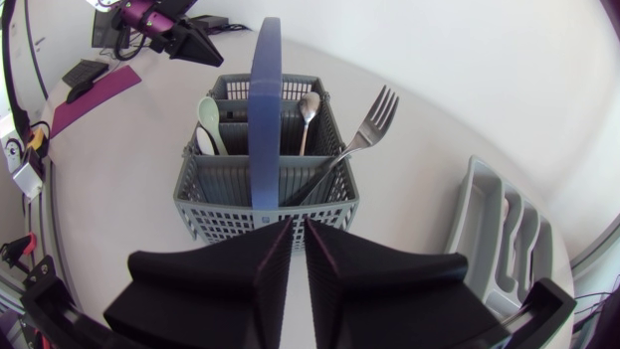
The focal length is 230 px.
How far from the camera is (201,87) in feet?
1.58

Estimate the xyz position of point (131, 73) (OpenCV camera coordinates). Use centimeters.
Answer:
(-59.0, -33.1, 52.0)

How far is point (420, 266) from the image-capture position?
4.3cm

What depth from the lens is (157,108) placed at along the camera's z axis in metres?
0.41

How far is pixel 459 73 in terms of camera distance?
0.49 meters

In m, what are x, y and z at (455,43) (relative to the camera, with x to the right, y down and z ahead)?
(0.404, -0.351, 0.446)

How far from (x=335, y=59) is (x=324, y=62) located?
0.06 metres

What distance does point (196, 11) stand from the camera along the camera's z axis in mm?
1018

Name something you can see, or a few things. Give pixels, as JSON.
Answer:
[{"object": "fork", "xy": [375, 121]}, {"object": "grey basket", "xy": [231, 199]}]

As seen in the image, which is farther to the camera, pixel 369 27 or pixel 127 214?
pixel 369 27

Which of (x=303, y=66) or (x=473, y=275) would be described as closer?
(x=473, y=275)

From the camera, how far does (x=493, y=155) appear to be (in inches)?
18.80

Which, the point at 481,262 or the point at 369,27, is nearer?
the point at 481,262

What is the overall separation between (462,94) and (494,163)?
0.709 feet

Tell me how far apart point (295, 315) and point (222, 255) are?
0.21m

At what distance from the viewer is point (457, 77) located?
1.637 ft

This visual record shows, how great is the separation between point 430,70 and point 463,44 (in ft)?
0.45

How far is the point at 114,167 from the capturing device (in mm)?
291
